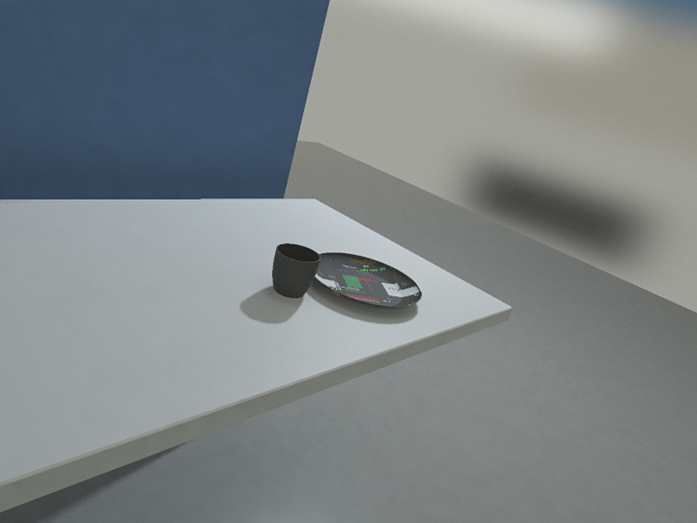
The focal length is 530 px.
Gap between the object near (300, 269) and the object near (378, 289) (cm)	1.4 cm
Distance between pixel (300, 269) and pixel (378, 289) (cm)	18.9 cm
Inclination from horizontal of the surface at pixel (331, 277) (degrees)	0°
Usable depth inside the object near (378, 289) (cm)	1.7 cm
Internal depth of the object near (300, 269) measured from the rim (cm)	6.2 cm
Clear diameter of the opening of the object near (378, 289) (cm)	19.4 cm
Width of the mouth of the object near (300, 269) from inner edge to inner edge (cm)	6.4 cm
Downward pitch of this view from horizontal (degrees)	20°
